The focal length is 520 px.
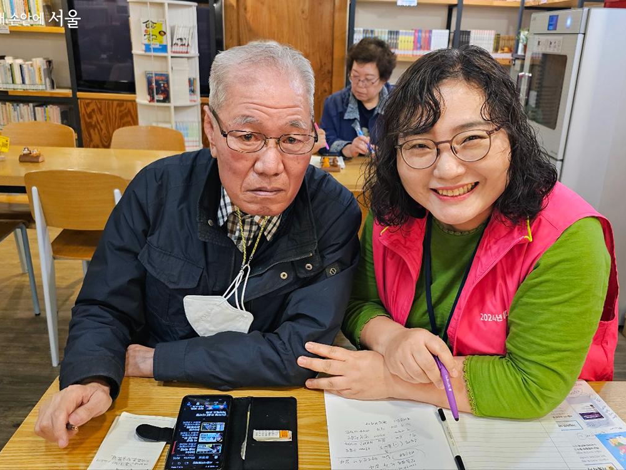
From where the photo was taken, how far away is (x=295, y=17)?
17.2 feet

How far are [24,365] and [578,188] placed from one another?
3.03m

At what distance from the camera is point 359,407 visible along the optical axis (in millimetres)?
1020

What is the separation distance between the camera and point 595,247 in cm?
96

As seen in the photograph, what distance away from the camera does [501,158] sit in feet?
3.23

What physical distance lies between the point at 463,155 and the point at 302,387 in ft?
1.86

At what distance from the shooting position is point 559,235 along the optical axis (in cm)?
98

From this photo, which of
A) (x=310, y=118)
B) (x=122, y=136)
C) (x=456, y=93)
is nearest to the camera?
(x=456, y=93)

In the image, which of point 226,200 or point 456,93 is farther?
point 226,200

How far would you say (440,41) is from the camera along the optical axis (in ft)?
16.6

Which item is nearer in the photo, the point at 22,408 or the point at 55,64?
the point at 22,408

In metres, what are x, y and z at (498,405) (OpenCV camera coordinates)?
(0.35, 0.32, 0.98)

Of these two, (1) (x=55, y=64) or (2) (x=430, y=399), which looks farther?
(1) (x=55, y=64)

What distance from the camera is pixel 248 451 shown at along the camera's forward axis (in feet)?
2.90

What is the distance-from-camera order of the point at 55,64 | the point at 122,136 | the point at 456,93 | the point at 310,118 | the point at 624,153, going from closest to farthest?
1. the point at 456,93
2. the point at 310,118
3. the point at 624,153
4. the point at 122,136
5. the point at 55,64

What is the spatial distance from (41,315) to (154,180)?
2194 mm

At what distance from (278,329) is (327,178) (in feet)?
1.35

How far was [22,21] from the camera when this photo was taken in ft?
16.7

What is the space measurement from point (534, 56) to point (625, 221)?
118 centimetres

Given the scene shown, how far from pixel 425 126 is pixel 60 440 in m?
0.84

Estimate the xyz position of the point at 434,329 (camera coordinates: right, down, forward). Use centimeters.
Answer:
(28, 21, 118)

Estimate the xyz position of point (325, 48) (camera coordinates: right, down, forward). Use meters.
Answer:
(0.13, -1.89, 5.32)

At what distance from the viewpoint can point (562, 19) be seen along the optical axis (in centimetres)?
287
